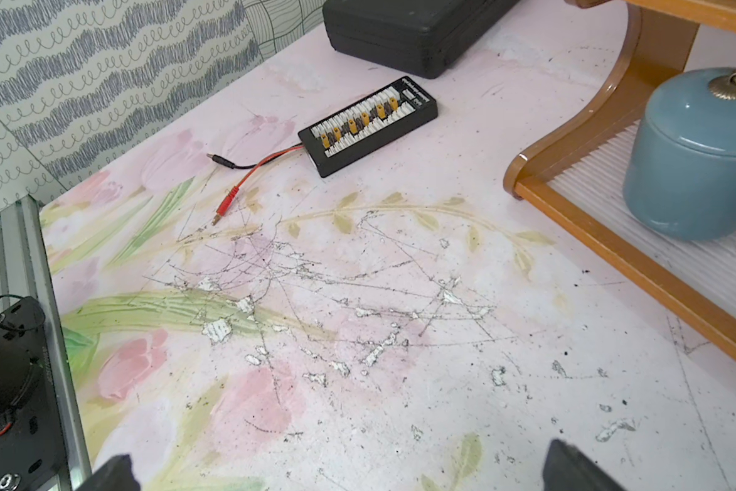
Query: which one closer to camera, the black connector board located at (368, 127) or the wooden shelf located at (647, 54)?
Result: The wooden shelf is nearer the lens.
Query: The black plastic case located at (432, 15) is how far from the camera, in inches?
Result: It's 18.1 inches away.
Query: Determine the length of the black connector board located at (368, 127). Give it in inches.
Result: About 5.6 inches.
